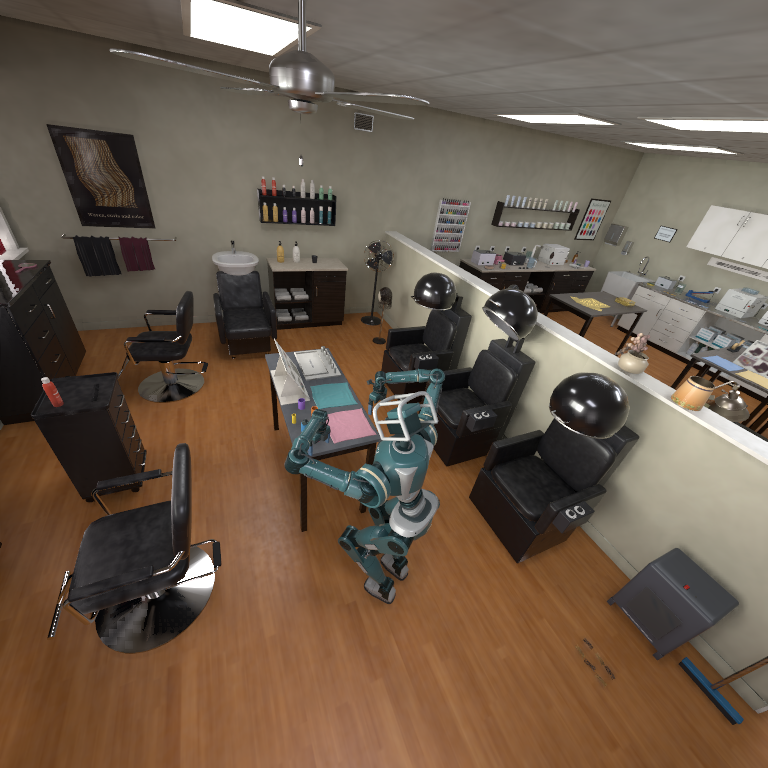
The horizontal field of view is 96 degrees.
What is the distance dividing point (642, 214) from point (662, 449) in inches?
241.33

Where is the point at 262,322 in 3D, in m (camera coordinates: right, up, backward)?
(-1.379, 0.698, -3.884)

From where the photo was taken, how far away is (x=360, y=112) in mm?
3987

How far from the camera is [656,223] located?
6.02m

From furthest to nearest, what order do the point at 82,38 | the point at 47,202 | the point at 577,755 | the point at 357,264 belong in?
the point at 357,264 → the point at 47,202 → the point at 82,38 → the point at 577,755

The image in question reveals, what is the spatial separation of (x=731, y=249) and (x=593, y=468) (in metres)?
5.22

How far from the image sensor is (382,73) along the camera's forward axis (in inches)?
104.88

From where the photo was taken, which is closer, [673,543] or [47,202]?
[673,543]

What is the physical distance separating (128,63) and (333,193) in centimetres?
214.0

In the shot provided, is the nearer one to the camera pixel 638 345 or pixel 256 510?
pixel 638 345

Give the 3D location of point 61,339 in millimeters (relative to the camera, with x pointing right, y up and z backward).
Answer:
(-2907, 401, -3086)

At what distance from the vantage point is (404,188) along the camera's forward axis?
15.372 feet

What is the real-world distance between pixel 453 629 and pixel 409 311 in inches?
141.99

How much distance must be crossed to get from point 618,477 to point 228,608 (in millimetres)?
2621

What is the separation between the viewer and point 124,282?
3990 mm

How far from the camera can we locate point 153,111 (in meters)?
3.30

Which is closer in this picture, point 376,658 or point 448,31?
point 448,31

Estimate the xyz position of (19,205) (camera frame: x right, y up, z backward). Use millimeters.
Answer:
(-3507, 1718, -3294)

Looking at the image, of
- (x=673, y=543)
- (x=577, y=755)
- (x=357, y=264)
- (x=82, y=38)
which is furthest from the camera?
(x=357, y=264)

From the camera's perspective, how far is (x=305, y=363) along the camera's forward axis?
265.5 cm

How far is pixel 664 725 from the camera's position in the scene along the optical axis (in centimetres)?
176.6

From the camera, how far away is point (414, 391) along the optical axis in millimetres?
3620

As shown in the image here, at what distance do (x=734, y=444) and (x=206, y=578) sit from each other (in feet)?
9.85
